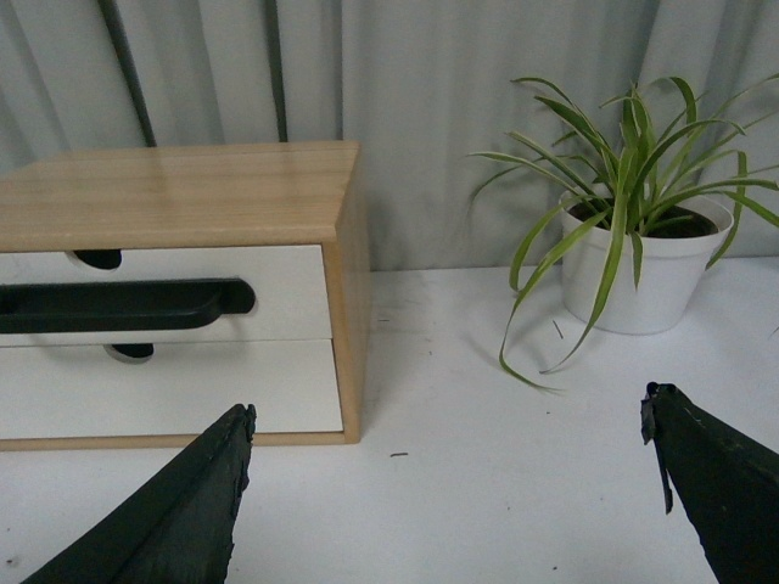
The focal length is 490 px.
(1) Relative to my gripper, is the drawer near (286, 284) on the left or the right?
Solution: left
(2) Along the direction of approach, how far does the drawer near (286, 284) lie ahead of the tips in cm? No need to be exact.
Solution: 22 cm
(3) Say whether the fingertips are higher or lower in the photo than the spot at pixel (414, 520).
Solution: higher
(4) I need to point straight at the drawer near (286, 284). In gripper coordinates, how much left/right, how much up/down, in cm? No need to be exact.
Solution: left 8 cm, then down 9 cm
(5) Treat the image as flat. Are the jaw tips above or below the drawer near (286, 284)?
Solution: below
